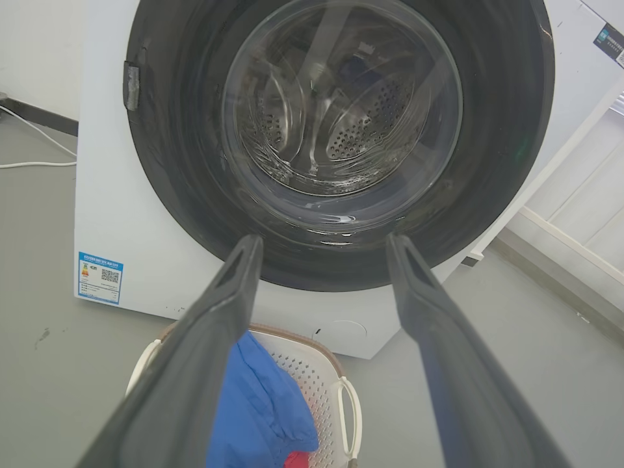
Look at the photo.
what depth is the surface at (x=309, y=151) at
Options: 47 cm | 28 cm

47 cm

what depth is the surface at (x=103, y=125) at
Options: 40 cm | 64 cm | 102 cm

40 cm

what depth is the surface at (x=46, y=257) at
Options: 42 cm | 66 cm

66 cm

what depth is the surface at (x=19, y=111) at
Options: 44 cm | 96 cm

96 cm

